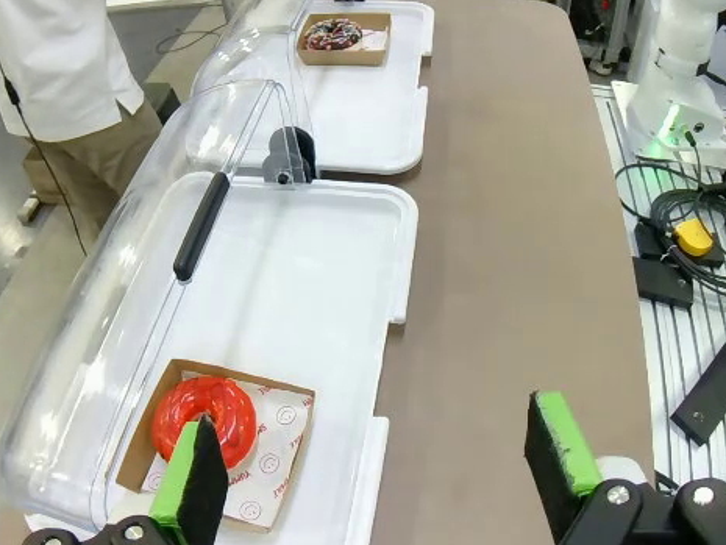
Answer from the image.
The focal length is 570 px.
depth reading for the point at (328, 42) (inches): 32.4
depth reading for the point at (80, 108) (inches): 34.4
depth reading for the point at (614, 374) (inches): 20.3
